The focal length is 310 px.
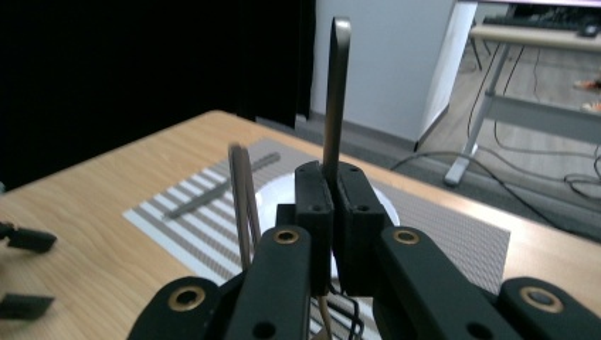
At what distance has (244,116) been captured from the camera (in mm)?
1716

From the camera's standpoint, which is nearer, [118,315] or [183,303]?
[183,303]

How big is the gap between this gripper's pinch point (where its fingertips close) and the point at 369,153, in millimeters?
1774

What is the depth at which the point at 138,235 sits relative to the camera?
397mm

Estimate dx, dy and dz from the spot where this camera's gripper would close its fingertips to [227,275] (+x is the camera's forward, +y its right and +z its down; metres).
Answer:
(0.236, -0.091, 0.114)

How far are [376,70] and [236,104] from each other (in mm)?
821

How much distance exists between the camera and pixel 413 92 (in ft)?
5.598

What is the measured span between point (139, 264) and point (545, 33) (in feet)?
5.246

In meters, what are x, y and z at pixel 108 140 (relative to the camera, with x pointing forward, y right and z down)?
(1.130, -0.707, -0.106)

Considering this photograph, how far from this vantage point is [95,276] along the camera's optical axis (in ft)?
1.129

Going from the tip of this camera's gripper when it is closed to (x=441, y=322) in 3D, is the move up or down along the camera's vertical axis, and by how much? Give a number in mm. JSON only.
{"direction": "down", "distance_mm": 17}

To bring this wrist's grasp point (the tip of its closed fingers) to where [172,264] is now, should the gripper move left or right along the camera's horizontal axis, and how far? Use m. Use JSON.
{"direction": "left", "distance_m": 0.159}

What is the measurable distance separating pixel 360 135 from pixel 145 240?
173.5cm

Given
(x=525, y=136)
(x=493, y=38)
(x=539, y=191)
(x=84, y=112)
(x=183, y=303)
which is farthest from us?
(x=525, y=136)

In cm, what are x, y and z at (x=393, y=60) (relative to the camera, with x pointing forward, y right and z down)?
(168.8, 51.3, -60.2)

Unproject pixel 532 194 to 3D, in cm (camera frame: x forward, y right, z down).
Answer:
(152.0, 115.5, 12.5)

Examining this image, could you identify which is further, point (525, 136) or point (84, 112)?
point (525, 136)

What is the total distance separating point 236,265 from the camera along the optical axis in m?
0.360

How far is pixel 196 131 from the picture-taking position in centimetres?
65.2

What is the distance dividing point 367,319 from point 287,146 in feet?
1.205

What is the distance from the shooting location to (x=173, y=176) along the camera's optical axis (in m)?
0.510

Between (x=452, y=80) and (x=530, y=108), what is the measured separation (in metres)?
0.669

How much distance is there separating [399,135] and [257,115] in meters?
0.856

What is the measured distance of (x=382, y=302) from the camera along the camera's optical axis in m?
0.074

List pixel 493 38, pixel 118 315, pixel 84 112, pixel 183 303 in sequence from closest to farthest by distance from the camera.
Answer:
pixel 183 303, pixel 118 315, pixel 84 112, pixel 493 38

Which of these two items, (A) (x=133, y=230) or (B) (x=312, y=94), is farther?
(B) (x=312, y=94)

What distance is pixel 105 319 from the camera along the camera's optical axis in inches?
11.95
